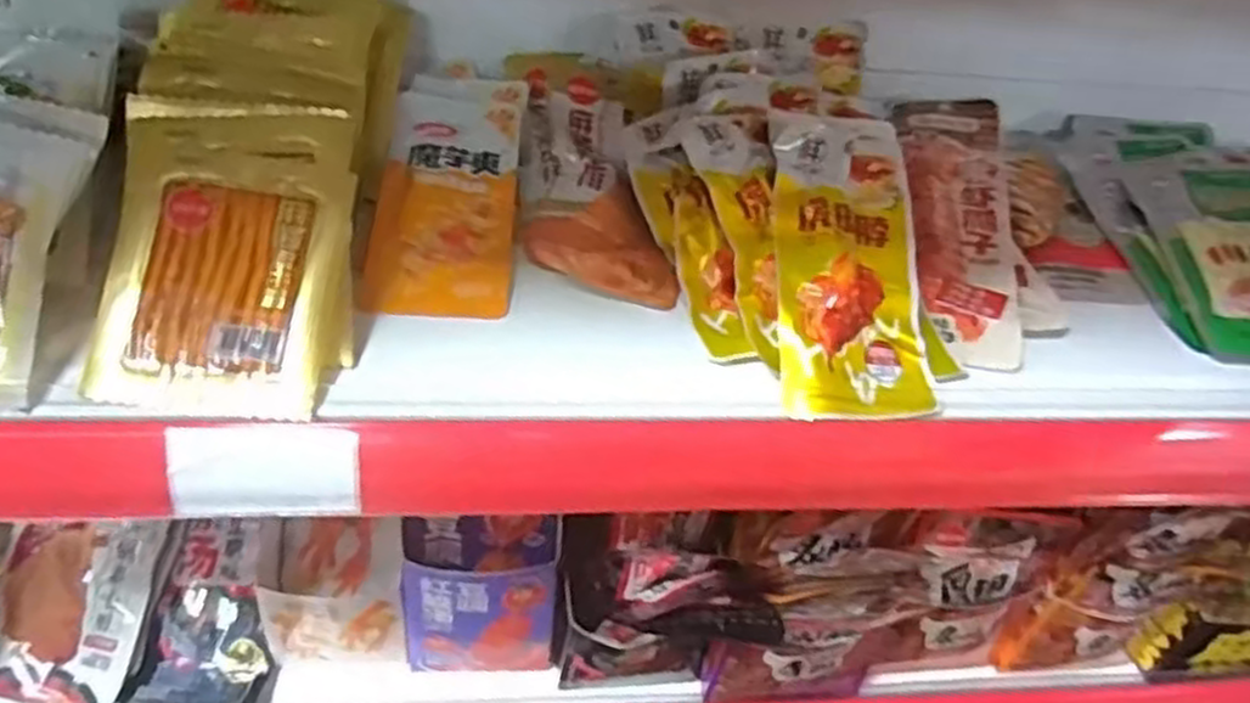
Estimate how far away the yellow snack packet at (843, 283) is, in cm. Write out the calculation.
Edge pixels: (843, 118), (860, 420)
True size ≈ 14.4 cm
Size in pixels = √((860 - 843)² + (420 - 118)²) = 302 px
Focal length ≈ 920 px
Distance from the camera = focal length · true size / size in pixels = 920 · 14.4 / 302 = 43.9 cm
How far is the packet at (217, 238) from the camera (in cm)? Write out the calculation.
Edge pixels: (217, 101), (217, 416)
True size ≈ 13.4 cm
Size in pixels = 416 - 101 = 315 px
Distance from the camera = focal length · true size / size in pixels = 920 · 13.4 / 315 = 39.1 cm
